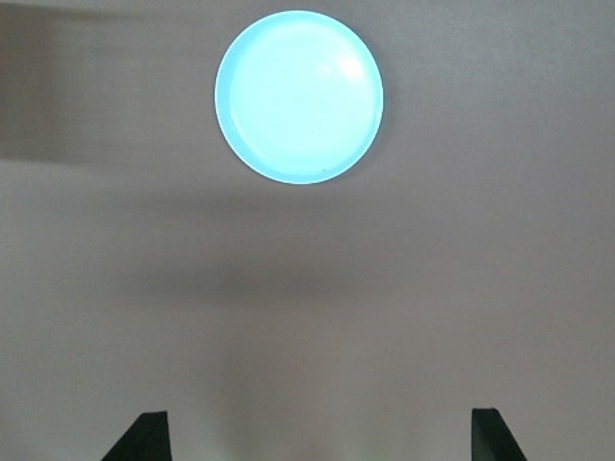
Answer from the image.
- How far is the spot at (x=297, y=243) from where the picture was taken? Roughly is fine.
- Approximately 618 mm.
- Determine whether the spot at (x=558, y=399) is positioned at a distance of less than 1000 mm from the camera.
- Yes.
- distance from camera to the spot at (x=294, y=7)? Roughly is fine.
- Approximately 556 mm.
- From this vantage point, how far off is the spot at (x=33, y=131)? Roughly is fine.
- Approximately 621 mm.
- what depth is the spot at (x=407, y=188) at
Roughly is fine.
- Approximately 588 mm.
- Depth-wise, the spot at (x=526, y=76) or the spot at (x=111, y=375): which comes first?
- The spot at (x=526, y=76).
